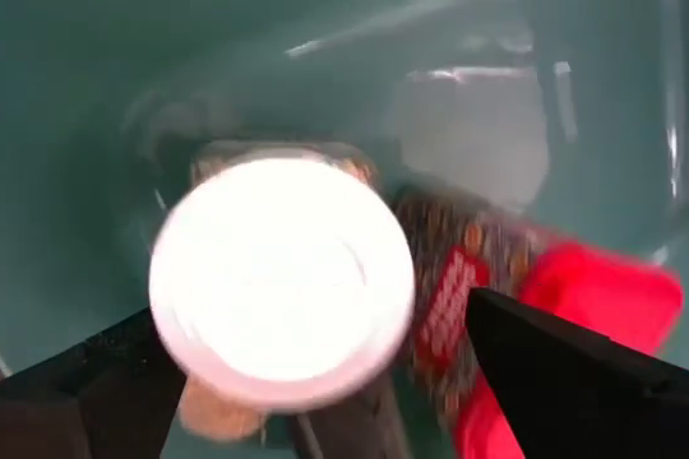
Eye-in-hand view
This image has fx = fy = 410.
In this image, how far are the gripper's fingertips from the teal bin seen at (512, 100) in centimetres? ~12.0 centimeters
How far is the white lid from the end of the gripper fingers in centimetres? ~4.6 centimeters
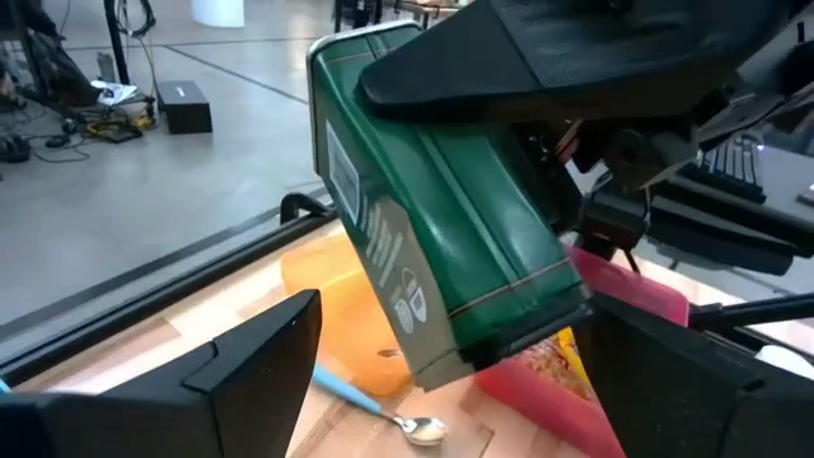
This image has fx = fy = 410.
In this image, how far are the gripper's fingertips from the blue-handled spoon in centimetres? ~30.9 centimeters
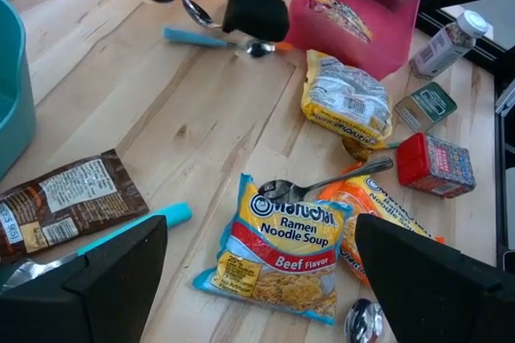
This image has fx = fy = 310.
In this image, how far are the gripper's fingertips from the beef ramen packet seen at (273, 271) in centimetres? ~18.5 centimeters
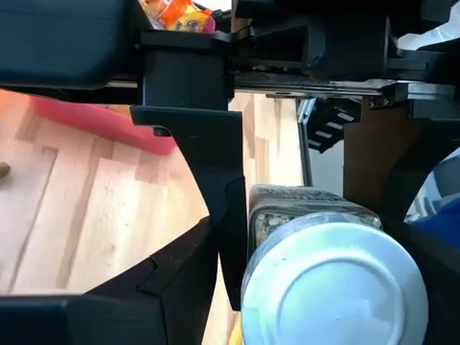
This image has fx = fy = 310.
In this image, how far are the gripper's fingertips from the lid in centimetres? ~4.0 centimeters
